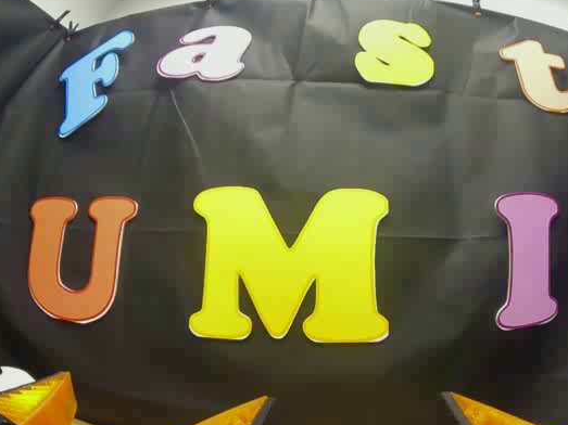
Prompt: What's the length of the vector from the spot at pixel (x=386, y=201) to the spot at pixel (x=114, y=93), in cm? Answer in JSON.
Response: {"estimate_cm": 67.0}

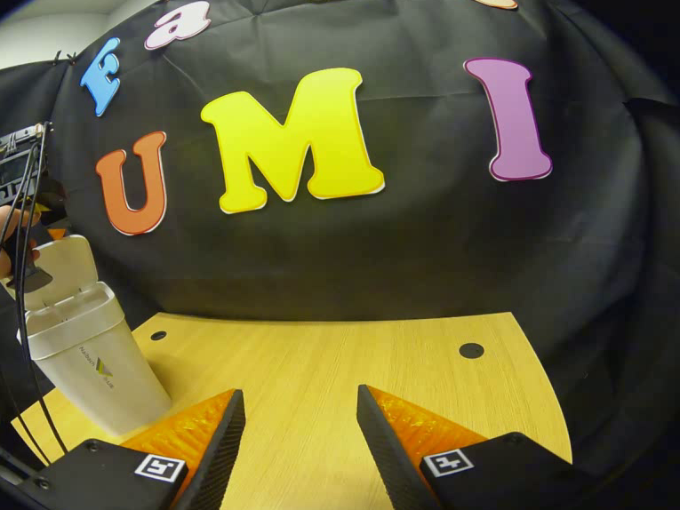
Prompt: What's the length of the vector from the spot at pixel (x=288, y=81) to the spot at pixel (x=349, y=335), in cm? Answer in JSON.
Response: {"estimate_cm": 63.8}

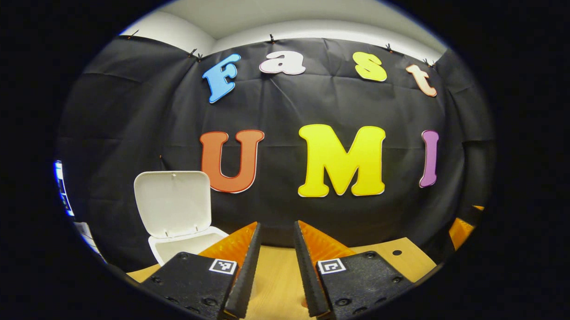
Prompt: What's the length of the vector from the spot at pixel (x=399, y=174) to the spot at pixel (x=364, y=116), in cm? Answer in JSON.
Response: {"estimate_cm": 29.6}

